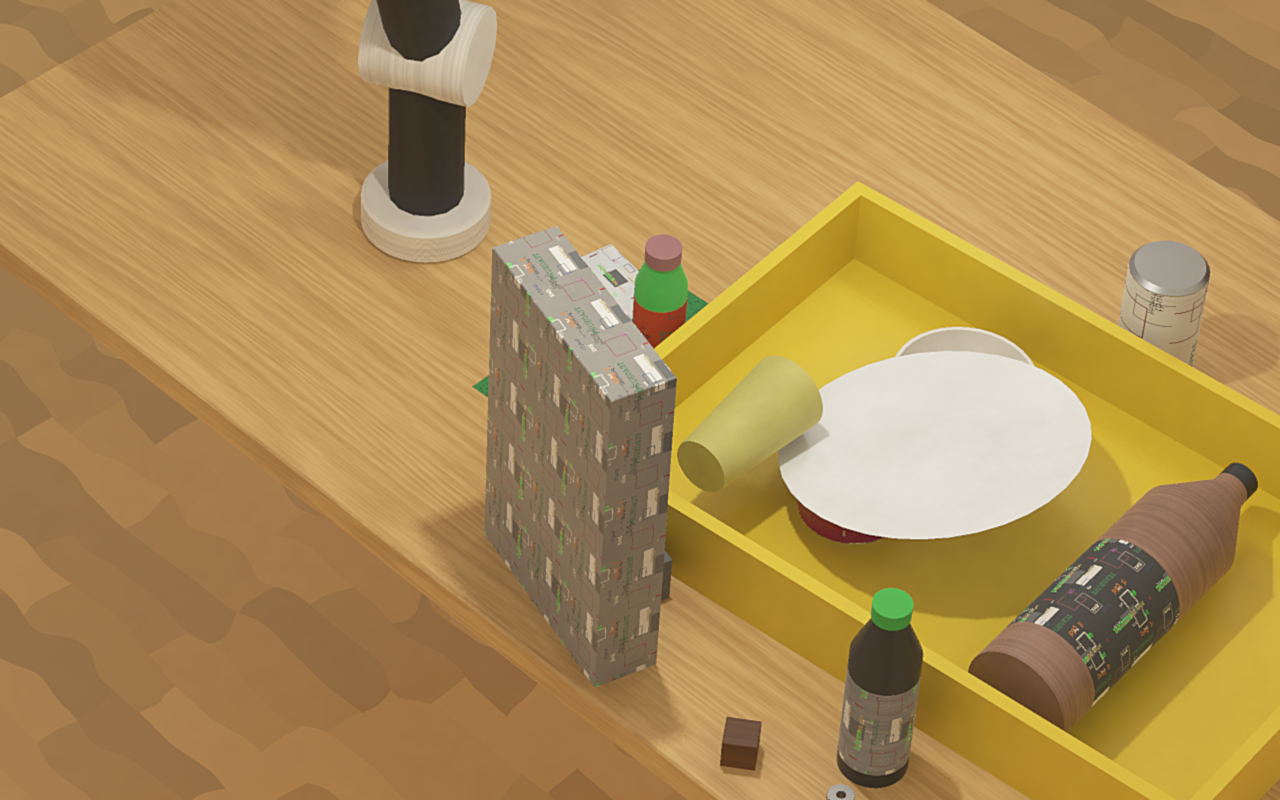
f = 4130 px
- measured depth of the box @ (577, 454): 3.02 m
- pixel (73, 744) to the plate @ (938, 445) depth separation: 0.63 m
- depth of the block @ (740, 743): 3.08 m
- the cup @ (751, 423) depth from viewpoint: 3.21 m
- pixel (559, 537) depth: 3.11 m
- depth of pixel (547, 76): 3.66 m
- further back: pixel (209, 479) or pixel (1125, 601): Pixel (209, 479)
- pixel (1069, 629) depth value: 3.09 m
